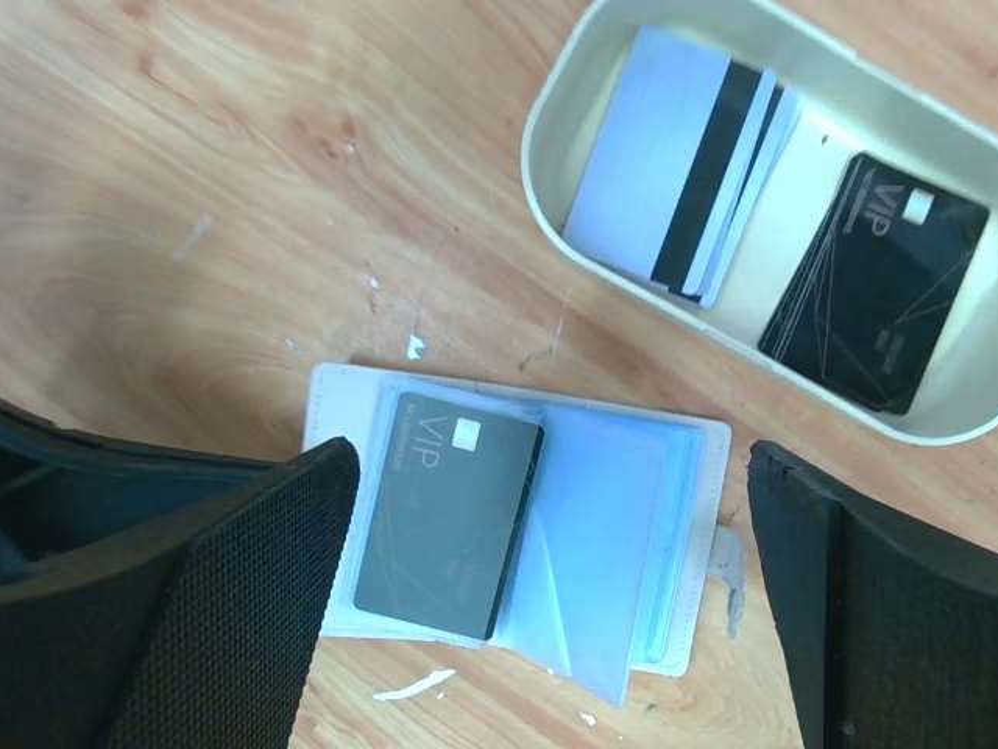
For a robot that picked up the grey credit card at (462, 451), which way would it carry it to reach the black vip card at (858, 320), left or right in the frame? right
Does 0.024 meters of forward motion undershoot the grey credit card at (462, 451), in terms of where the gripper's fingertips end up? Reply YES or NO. YES
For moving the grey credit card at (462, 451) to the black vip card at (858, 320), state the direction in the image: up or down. up
